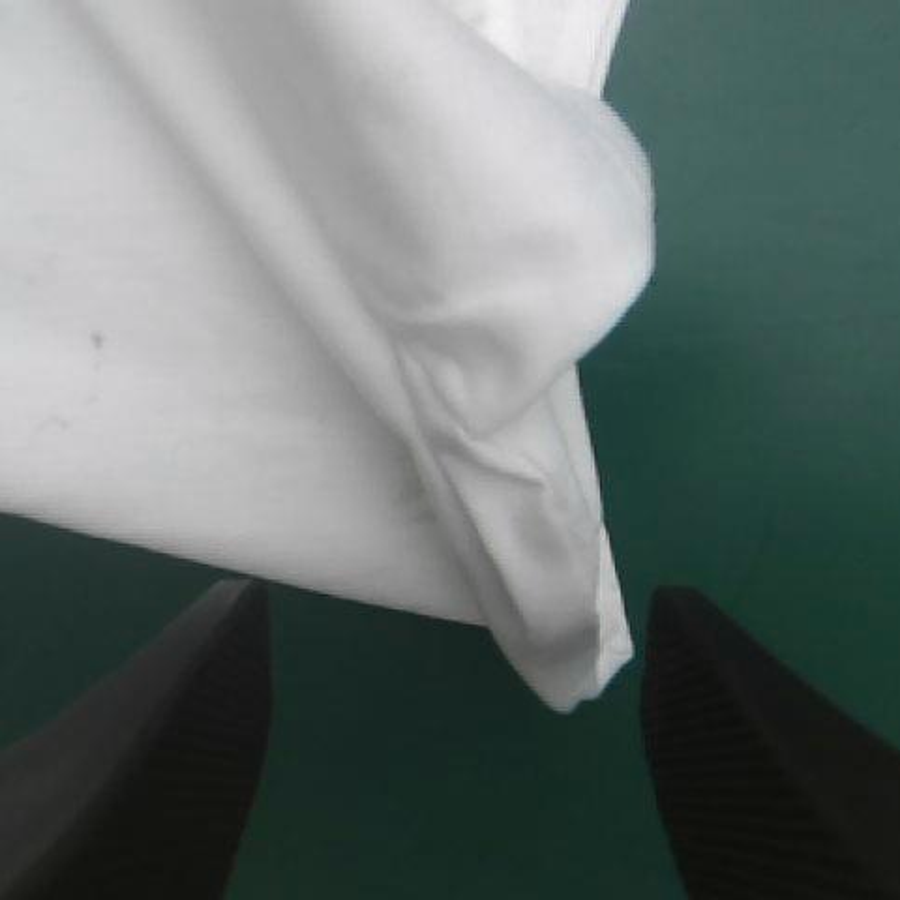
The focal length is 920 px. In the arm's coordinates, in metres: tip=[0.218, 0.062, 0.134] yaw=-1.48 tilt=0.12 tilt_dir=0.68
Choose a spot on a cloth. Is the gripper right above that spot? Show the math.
Cloth: pixel (237, 285)
Where the gripper would land: (469, 536)
Gap right in the image: about -0.044 m
Gap up in the image: about 0.040 m
Image right, in the arm's axes = (cos(yaw), sin(yaw)) = (cos(-1.48), sin(-1.48)) = (0.091, -0.996)
Image up, in the arm's axes = (-sin(yaw), cos(yaw)) = (0.996, 0.091)
Move = gap right * image right + gap up * image up = -0.044 * (0.091, -0.996) + 0.040 * (0.996, 0.091) = (0.036, 0.047) m
New position = tip + move = (0.218, 0.062) + (0.036, 0.047) = (0.254, 0.109) m
Length of the move = sqrt(0.036^2 + 0.047^2) = 0.059 m
Lined up (within 0.02 m)? 0.059 >= 0.02, so no
